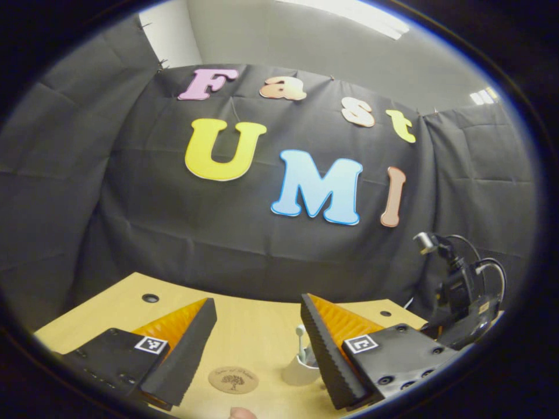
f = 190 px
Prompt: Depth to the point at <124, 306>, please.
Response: 32.3 cm

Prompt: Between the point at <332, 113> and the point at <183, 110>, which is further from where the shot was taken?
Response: the point at <332, 113>

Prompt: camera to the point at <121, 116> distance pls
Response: 66.2 cm

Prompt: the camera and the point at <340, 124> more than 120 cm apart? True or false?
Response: false

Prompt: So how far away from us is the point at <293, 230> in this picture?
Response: 77.5 cm

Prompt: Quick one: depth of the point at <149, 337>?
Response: 5.8 cm

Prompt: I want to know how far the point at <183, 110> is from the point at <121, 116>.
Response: 42.7 cm

